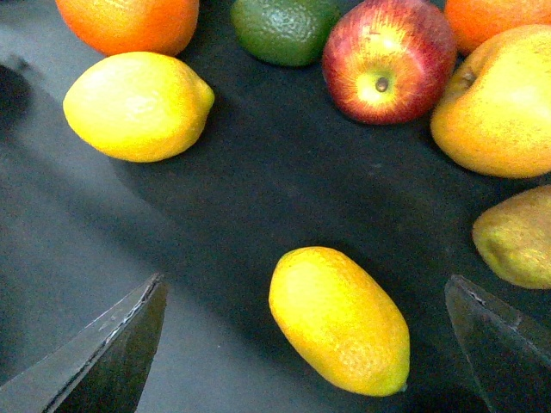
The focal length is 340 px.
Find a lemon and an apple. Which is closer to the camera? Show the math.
Lemon: at (340, 318), depth: about 15.5 cm
Apple: at (387, 58), depth: about 19.3 cm
Depths: 15.5 < 19.3
Closer: lemon
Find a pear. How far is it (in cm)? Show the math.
Pixel: (516, 237)
Endpoints: (511, 197), (511, 283)
Span in pixels = 283 - 197 = 86 px
Real span: about 4.9 cm
Distance = focal length * real span / span in pixels = 340 * 4.9 / 86 = 19.4 cm
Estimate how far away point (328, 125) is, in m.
0.25
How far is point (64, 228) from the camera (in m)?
0.22
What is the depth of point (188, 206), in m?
0.23
